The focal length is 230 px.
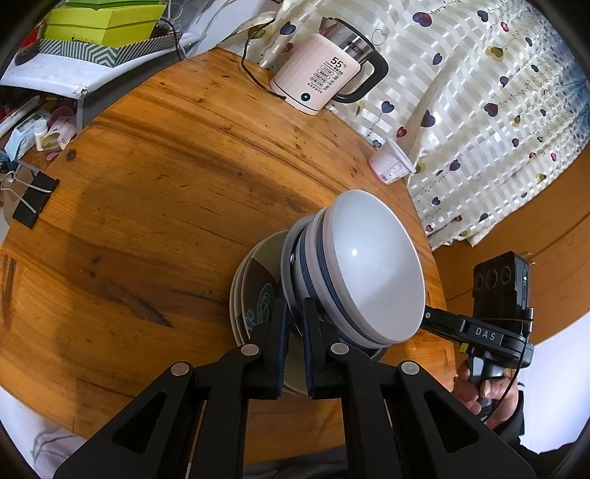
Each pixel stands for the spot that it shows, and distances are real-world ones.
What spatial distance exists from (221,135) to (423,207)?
1.101 metres

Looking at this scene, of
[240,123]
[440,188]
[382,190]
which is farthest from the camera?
[440,188]

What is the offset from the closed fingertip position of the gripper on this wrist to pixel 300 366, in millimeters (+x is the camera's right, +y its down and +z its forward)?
(6, 53, 21)

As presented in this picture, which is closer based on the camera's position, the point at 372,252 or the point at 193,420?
the point at 193,420

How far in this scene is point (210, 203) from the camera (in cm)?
20.3

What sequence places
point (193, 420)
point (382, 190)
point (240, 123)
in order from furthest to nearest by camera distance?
1. point (382, 190)
2. point (240, 123)
3. point (193, 420)

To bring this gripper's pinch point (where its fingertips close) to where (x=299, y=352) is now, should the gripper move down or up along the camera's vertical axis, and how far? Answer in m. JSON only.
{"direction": "down", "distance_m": 0.045}

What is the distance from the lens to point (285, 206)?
0.266m

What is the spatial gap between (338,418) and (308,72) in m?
0.579

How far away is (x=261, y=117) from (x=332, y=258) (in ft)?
1.044

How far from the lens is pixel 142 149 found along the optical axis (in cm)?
17.6

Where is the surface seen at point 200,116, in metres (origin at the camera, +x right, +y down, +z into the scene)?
(-0.123, -0.172, 0.245)

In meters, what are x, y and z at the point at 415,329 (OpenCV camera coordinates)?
(0.086, 0.058, 0.136)

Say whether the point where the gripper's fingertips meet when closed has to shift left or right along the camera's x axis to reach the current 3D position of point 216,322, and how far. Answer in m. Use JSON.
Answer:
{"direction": "left", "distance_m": 0.058}

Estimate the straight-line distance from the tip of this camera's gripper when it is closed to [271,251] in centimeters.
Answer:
6.2

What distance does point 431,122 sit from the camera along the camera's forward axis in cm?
56.4

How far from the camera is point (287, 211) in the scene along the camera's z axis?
10.39 inches

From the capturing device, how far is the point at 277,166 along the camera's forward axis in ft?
0.964

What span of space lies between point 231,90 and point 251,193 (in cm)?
24.1

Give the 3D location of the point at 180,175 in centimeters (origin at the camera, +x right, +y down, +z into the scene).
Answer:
(-11.0, -7.0, 19.4)

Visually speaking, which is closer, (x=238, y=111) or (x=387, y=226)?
(x=387, y=226)

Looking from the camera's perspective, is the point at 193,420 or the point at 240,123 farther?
the point at 240,123

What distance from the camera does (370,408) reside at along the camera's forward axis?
1.91 inches

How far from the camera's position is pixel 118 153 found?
0.514 ft

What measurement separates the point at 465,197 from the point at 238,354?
3.941ft

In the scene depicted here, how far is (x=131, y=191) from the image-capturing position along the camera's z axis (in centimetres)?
15.6

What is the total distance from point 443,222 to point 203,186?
1.179 metres
